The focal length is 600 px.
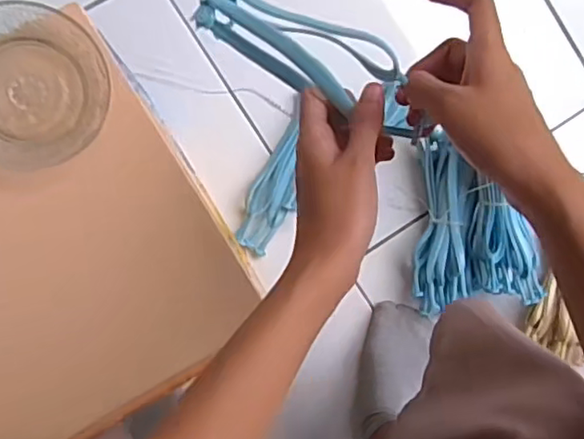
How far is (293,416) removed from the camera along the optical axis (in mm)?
689

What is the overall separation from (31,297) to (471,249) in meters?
0.43

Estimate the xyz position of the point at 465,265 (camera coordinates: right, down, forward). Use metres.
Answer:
(0.199, 0.053, 0.656)

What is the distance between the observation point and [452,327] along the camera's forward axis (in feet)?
1.72

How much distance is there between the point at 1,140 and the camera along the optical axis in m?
0.47

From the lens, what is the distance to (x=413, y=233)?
703 millimetres

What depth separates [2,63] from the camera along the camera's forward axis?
47.5cm

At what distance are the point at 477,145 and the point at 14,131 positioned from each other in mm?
336

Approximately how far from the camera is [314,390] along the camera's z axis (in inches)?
27.26

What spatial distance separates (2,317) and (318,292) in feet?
0.91

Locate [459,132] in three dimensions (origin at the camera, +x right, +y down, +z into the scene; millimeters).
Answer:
(87, -43, 300)

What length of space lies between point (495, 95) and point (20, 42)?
1.133ft

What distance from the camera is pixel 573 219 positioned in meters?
0.27

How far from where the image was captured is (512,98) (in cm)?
30.3

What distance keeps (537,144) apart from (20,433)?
41.3 cm

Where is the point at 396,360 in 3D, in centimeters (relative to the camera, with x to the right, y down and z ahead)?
(12.1, 15.9, 65.4)

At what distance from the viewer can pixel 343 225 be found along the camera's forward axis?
326mm
